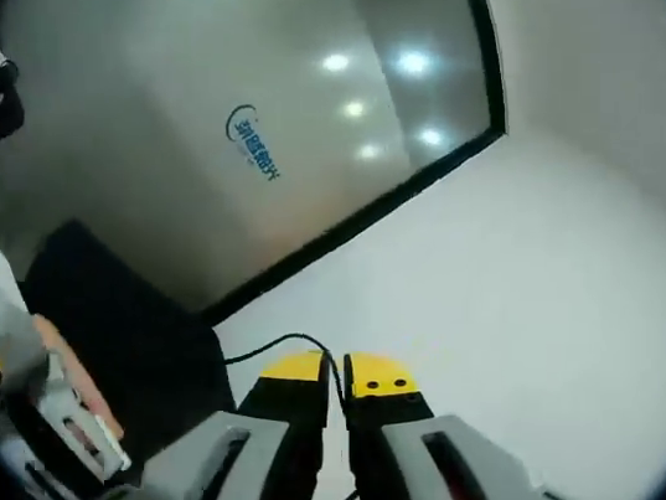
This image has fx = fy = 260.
The camera sees the spot at pixel 154,128 at a depth of 0.512 meters.
The estimated distance from the spot at pixel 383,304 to the spot at pixel 468,241 is 0.341 meters.
Comparing how far the spot at pixel 383,304 and the spot at pixel 199,314 are from the camera, the farther is the spot at pixel 199,314.
